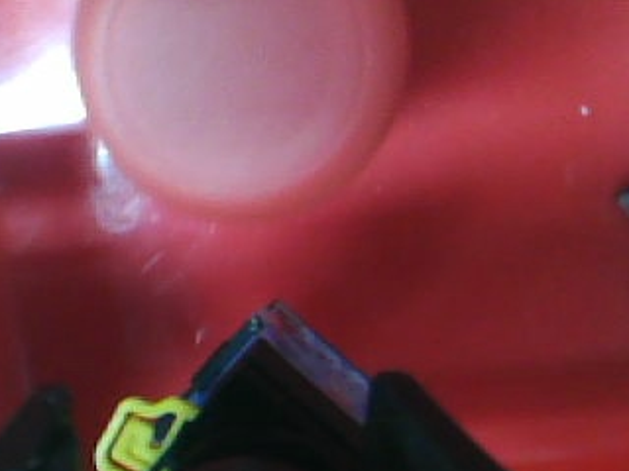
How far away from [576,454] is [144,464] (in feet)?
0.31

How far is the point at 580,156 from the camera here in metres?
0.18

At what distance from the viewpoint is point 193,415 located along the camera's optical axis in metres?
0.14

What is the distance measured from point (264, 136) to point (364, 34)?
0.051ft

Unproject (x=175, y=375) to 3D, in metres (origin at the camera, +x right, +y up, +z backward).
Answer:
(-0.028, -0.028, -0.192)

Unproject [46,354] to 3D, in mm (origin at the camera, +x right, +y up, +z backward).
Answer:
(-54, -24, -191)

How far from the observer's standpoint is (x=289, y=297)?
0.19 metres

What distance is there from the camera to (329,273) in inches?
7.41

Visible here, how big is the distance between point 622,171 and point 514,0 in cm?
3.7

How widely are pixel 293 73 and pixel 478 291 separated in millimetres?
93

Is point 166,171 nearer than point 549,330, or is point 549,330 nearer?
point 166,171

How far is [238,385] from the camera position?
0.14 meters

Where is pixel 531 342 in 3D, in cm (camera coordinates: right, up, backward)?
(4.1, -2.0, -19.2)

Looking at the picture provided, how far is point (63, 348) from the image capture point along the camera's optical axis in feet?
0.62

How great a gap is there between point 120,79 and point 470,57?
90 mm

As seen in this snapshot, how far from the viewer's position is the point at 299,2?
0.345 feet

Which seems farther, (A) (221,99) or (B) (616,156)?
(B) (616,156)

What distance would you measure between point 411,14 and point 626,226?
0.06m

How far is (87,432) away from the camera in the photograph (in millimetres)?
194

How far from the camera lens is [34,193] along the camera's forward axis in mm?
184
